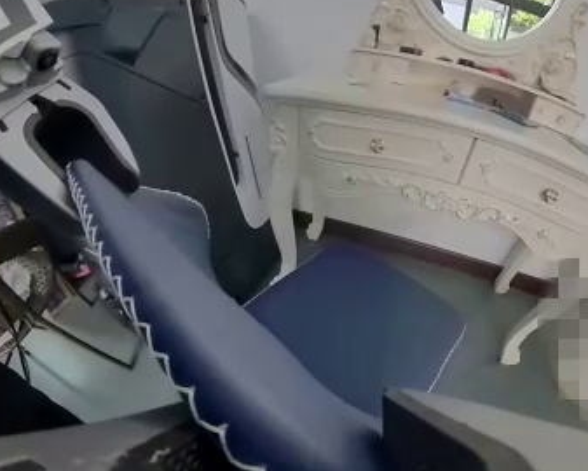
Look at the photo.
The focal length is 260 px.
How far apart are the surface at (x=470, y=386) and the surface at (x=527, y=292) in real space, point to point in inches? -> 25.8 in.
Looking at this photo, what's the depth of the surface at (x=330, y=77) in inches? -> 27.8 in.
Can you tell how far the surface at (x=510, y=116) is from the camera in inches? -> 21.4 in.
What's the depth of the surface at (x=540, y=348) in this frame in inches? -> 30.4 in.
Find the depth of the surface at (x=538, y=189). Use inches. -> 17.5 in.
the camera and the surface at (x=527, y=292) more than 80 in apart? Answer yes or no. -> No.
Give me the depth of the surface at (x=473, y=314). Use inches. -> 37.2 in.
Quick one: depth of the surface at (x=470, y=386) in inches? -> 28.4 in.
